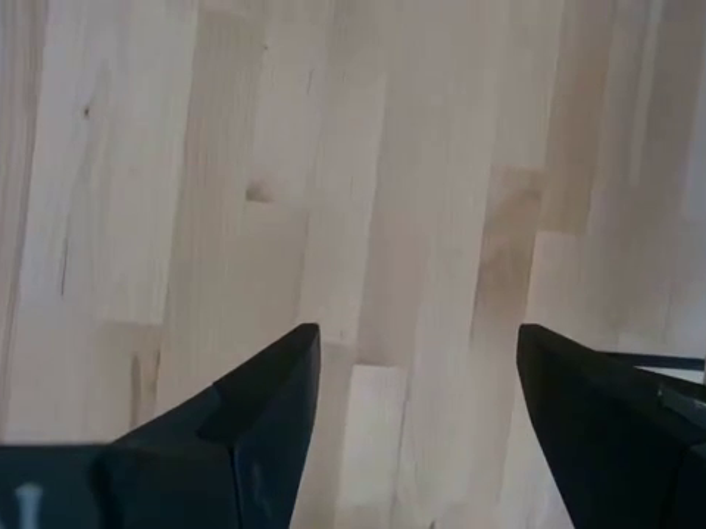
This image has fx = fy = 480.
Say how far the point at (58, 200) is from the point at (655, 494). (Unit: cm) Roughly is fine. About 37 centimeters.
camera to the point at (625, 454) distance pls
(Unit: cm) Roughly is fine. About 7 centimeters.
Say the depth of the point at (655, 494). (Unit: cm) Roughly is fine. About 6 centimeters.
How far is the point at (587, 362) from me, looking through this camera? (Unit: cm) Roughly is fine. About 8 centimeters.
In the actual world, the point at (3, 156) is how far from the point at (587, 362)? (Unit: cm) Roughly is fine. About 38 centimeters.
How far is the point at (481, 224) beyond the point at (58, 200) as seen from the camera? (Unit: cm) Roughly is fine. About 5 centimeters.
